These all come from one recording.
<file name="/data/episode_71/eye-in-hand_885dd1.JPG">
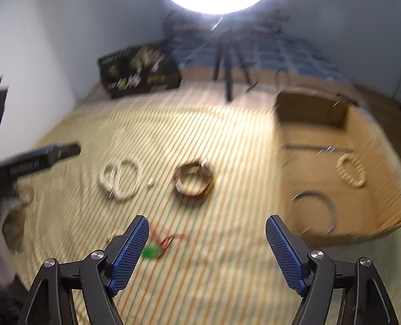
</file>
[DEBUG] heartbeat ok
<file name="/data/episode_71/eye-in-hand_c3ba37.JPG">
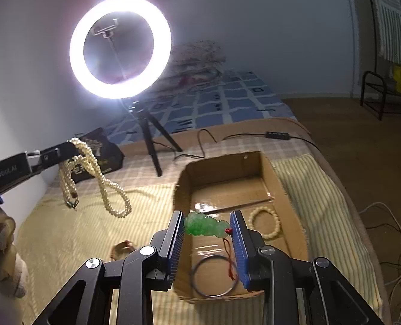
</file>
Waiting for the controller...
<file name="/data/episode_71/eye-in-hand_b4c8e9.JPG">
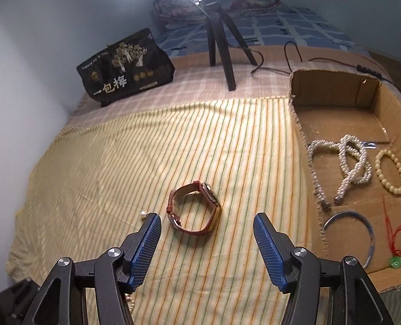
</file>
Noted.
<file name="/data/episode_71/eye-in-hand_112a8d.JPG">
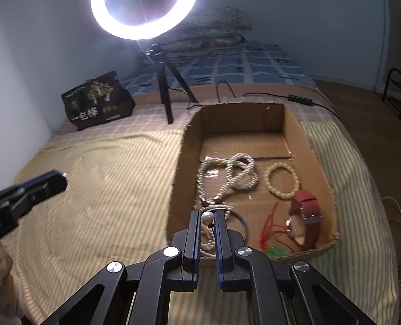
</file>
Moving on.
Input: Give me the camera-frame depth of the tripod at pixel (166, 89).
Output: 41.8 cm
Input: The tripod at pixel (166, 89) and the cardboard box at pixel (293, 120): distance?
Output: 29.8 cm
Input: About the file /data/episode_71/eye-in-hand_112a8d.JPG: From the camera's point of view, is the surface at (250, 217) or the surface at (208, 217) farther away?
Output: The surface at (250, 217)
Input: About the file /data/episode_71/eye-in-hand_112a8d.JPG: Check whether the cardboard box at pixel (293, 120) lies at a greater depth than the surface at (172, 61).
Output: No
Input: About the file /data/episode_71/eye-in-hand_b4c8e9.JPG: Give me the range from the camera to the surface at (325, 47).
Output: 35.1 cm
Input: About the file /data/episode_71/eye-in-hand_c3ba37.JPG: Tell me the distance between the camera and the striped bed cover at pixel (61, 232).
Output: 36.7 cm
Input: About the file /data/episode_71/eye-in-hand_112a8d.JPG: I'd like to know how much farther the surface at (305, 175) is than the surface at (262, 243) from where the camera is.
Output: 3.3 cm
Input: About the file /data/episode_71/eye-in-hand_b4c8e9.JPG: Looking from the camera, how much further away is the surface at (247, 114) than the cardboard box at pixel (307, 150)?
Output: 13.2 cm
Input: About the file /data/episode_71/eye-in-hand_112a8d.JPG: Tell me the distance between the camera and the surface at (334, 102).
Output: 103.6 cm
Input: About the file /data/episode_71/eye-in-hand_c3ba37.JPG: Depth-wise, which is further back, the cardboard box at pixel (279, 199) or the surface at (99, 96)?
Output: The surface at (99, 96)
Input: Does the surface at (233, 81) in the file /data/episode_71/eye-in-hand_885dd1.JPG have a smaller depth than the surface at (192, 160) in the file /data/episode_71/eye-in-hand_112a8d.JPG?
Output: No
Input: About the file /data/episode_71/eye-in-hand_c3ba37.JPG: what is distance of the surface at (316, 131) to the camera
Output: 106.1 cm
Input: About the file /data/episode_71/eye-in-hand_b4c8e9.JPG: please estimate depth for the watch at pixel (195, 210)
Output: 20.3 cm
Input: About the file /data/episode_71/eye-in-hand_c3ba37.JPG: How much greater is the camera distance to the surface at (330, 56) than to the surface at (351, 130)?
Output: 23.3 cm
